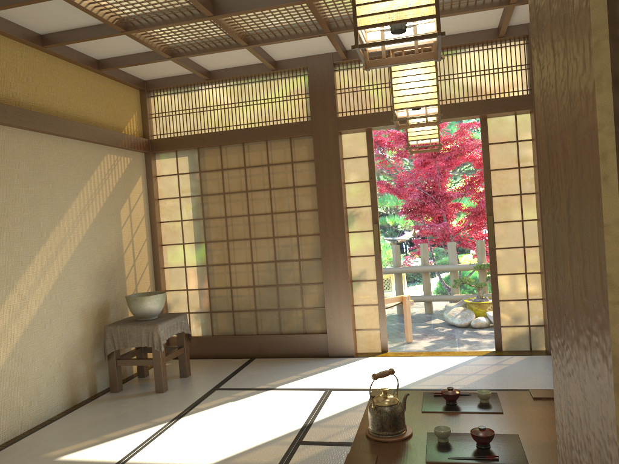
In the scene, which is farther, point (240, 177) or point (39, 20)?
point (240, 177)

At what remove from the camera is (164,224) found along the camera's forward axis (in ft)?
19.1

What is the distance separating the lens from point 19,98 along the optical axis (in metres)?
4.06

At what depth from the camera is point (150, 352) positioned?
16.6 ft

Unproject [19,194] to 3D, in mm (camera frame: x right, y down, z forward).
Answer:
(-2162, -281, 3990)

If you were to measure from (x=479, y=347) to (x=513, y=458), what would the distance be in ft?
12.0

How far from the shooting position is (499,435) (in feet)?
7.86

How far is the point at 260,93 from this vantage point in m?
5.51

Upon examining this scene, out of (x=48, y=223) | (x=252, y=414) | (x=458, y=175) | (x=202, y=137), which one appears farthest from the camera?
(x=458, y=175)

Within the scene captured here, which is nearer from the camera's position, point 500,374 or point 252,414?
point 252,414

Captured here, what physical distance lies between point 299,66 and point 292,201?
1338 mm

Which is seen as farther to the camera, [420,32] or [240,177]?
[240,177]

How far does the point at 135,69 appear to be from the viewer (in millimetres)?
5301

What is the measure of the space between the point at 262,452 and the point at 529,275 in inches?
123

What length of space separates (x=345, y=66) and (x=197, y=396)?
11.0ft

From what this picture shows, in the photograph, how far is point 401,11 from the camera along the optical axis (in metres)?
1.38

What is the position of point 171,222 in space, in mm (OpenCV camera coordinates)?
(-1488, -101, 5799)

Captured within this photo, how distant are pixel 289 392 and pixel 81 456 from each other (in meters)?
1.60

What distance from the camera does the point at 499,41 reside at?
4.95 meters

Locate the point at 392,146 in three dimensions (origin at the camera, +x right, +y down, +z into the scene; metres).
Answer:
(1.40, -1.45, 9.06)

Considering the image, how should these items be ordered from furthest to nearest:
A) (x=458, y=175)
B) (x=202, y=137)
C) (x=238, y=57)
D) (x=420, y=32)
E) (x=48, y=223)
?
(x=458, y=175) > (x=202, y=137) > (x=238, y=57) > (x=48, y=223) > (x=420, y=32)

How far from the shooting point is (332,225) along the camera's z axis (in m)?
5.29

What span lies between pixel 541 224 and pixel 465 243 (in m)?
3.66
